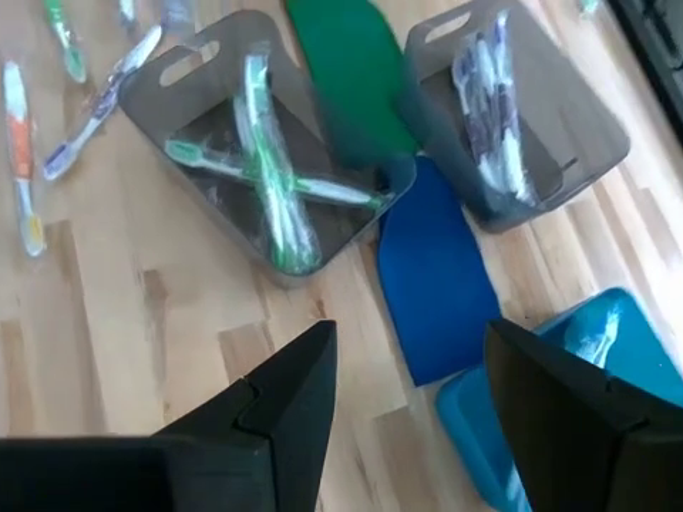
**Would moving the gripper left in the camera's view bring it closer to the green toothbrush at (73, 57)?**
yes

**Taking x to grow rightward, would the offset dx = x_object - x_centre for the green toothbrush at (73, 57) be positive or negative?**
negative

